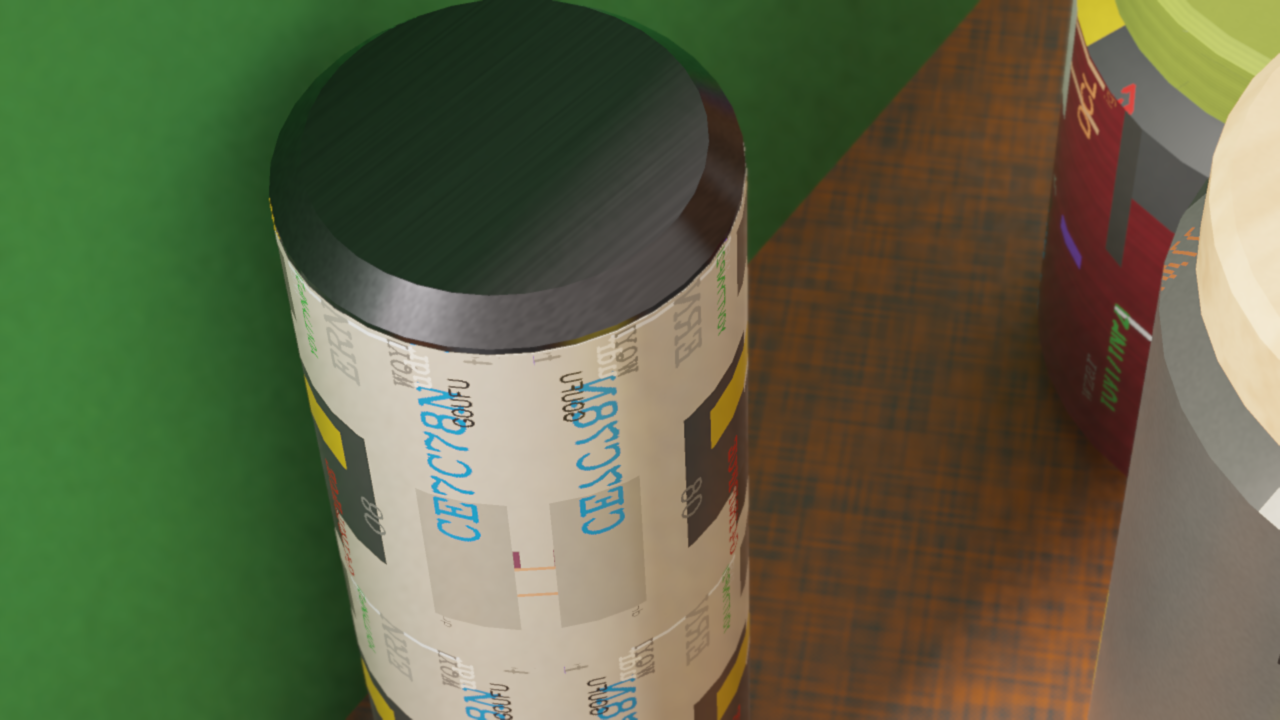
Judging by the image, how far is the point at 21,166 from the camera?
0.958ft

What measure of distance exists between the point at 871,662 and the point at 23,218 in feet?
0.56

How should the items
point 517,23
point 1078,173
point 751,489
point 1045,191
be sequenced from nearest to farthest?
point 517,23
point 1078,173
point 751,489
point 1045,191

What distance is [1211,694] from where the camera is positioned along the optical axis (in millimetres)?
316

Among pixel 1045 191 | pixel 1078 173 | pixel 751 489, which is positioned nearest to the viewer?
pixel 1078 173

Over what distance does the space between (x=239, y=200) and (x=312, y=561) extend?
73 millimetres

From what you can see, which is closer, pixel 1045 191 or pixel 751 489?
pixel 751 489

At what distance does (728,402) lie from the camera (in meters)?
0.33

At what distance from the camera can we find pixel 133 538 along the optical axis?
0.34m

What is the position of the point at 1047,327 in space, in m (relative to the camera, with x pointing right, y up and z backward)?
(0.065, 0.005, -0.444)

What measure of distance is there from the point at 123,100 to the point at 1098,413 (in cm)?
18.5

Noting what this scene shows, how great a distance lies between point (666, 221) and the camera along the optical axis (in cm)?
29.9

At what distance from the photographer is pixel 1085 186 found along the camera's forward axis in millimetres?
407

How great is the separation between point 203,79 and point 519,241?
43 millimetres

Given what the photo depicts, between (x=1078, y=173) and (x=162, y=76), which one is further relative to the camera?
(x=1078, y=173)

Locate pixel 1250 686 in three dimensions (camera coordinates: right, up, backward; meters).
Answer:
(0.067, -0.036, -0.308)

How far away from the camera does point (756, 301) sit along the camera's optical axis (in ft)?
1.53

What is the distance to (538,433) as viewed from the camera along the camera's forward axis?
30.5 cm

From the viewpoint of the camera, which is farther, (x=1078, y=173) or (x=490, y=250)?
(x=1078, y=173)

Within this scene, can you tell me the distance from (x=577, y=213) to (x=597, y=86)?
0.02 metres

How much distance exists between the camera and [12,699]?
13.26 inches

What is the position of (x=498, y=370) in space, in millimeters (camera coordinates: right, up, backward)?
(-15, -1, -296)

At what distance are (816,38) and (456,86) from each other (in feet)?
0.50
